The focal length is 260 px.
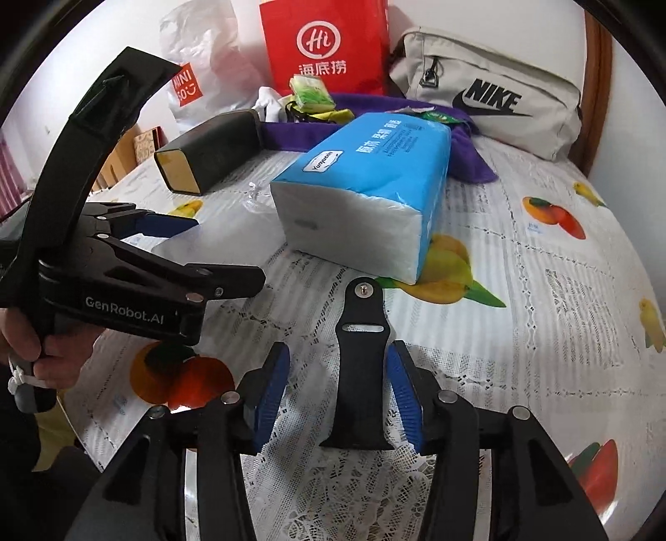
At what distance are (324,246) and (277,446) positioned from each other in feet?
0.375

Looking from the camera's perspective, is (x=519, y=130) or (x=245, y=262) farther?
(x=519, y=130)

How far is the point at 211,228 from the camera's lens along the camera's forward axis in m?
0.200

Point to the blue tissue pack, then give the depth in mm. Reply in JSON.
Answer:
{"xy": [366, 175], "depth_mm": 124}

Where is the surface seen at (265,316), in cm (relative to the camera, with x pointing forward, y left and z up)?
(14.1, 4.2, -1.9)

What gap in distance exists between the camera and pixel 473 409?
0.062m

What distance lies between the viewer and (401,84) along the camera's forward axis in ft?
1.185

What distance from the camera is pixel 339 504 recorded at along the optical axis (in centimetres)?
7.8

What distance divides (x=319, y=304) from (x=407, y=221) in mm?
66

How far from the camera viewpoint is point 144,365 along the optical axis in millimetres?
122

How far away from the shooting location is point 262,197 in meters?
0.224

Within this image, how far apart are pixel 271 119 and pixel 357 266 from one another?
29.3 cm

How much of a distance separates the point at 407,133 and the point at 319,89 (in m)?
0.250

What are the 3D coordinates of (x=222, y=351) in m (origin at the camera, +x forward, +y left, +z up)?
(0.129, 0.065, -0.038)

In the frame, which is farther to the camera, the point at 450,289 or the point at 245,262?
the point at 245,262

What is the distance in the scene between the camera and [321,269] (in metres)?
0.161

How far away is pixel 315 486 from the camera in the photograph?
0.275 feet

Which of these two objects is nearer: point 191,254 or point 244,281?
point 244,281
